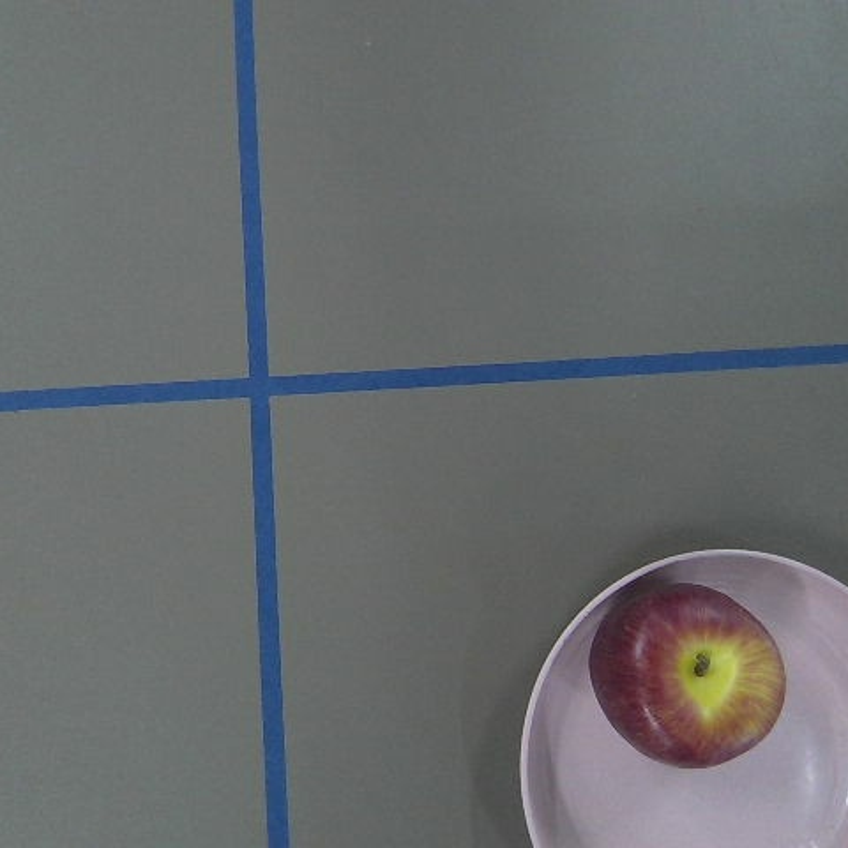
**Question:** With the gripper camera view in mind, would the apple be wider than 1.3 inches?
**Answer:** Yes.

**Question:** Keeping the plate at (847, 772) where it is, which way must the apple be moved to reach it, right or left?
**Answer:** right

